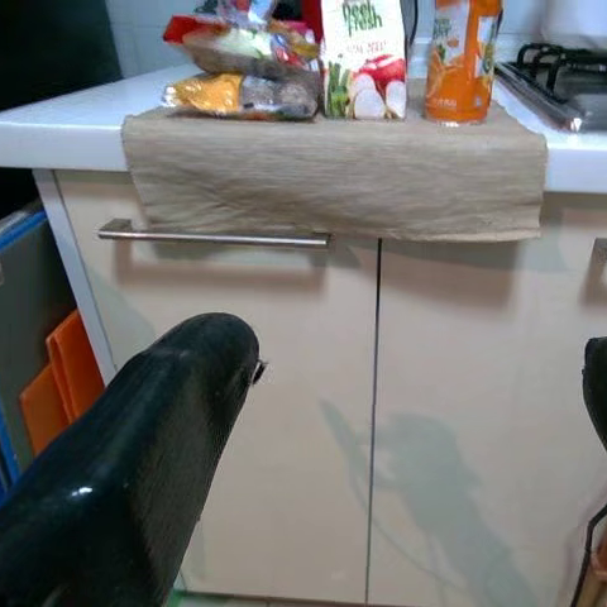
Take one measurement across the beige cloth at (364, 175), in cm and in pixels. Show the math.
True size ~ 34.4 cm
Endpoints: (130, 175), (545, 175)
Apparent size = 545 - 130 = 415 px
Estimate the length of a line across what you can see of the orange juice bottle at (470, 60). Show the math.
True size ~ 5.4 cm
Endpoints: (430, 56), (493, 63)
Apparent size = sqrt((493 - 430)**2 + (63 - 56)**2) = 63 px
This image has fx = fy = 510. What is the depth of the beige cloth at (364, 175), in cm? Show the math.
Distance = focal length * true size / apparent size = 510 * 34.4 / 415 = 42.3 cm
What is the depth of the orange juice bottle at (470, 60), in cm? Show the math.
Distance = focal length * true size / apparent size = 510 * 5.4 / 63 = 43.7 cm
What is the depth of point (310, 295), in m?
0.503
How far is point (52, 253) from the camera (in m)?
0.483
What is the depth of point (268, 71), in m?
0.446
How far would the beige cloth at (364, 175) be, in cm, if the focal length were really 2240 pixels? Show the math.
Distance = focal length * true size / apparent size = 2240 * 34.4 / 415 = 185.7 cm
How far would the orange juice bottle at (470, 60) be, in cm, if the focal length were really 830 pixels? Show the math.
Distance = focal length * true size / apparent size = 830 * 5.4 / 63 = 71.1 cm
